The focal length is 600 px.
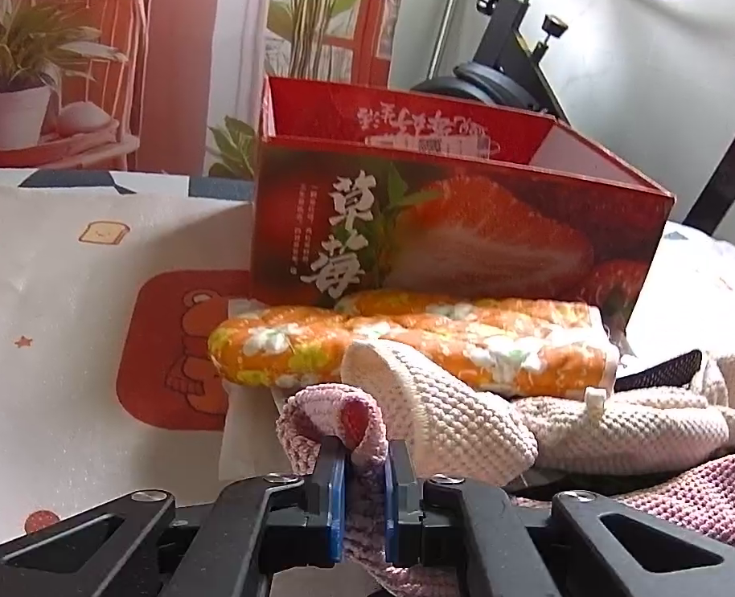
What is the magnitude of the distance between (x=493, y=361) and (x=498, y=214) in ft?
0.510

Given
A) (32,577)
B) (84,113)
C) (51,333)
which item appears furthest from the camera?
(84,113)

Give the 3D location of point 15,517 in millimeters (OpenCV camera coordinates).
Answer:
(-168, 104, 237)

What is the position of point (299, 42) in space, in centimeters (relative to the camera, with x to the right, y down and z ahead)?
(-11.5, -43.6, 95.5)

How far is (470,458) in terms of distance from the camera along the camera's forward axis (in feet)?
0.638

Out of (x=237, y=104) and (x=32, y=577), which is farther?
(x=237, y=104)

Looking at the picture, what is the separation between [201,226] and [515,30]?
949mm

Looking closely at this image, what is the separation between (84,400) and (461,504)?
28.4 centimetres

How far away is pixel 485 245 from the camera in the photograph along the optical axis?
41.1 centimetres

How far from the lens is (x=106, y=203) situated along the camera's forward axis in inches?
21.54

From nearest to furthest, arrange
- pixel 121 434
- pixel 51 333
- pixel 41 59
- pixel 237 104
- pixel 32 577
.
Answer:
pixel 32 577 < pixel 121 434 < pixel 51 333 < pixel 41 59 < pixel 237 104

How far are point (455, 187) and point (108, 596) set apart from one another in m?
0.351

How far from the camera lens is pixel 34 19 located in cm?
65.4

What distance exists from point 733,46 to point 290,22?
94.2cm

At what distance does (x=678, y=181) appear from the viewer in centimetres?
123.6

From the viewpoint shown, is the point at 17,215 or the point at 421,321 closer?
the point at 421,321

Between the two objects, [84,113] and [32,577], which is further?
[84,113]

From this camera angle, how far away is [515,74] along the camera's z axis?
47.69 inches

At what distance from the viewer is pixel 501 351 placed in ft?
0.916

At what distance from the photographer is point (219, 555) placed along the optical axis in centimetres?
7.5

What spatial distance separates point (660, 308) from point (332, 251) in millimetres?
347

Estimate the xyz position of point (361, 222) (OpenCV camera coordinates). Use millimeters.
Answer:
(-4, -50, 390)

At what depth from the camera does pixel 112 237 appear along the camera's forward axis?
1.605 feet
